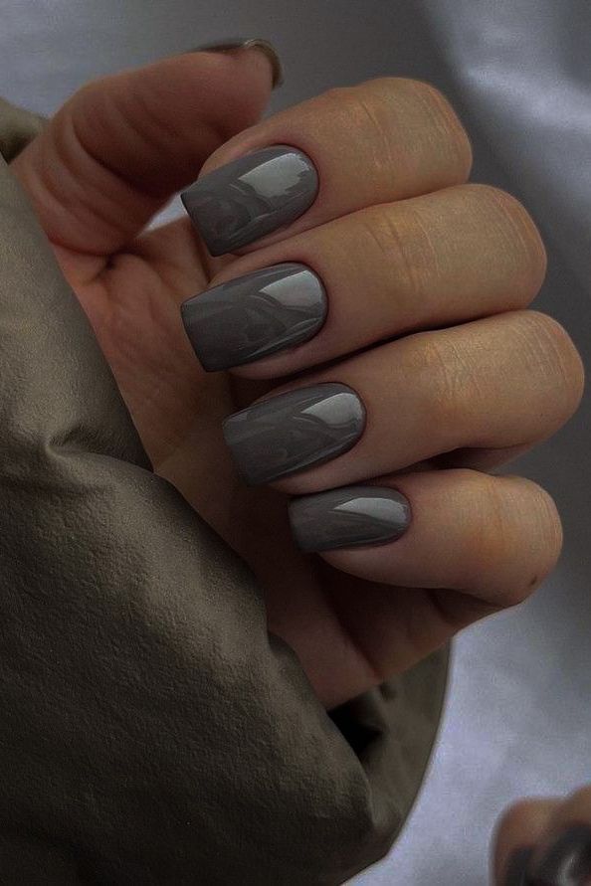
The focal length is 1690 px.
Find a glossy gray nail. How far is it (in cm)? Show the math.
Pixel: (255, 315)
Edge pixels: (189, 339), (323, 289)
Size in pixels = √((323 − 189)² + (339 − 289)²) = 143 px
True size ≈ 1.7 cm
Depth = focal length × true size ÷ size in pixels = 1690 × 1.7 ÷ 143 = 20.1 cm
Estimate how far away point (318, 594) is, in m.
0.234
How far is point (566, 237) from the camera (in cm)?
29.6
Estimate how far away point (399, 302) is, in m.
0.202
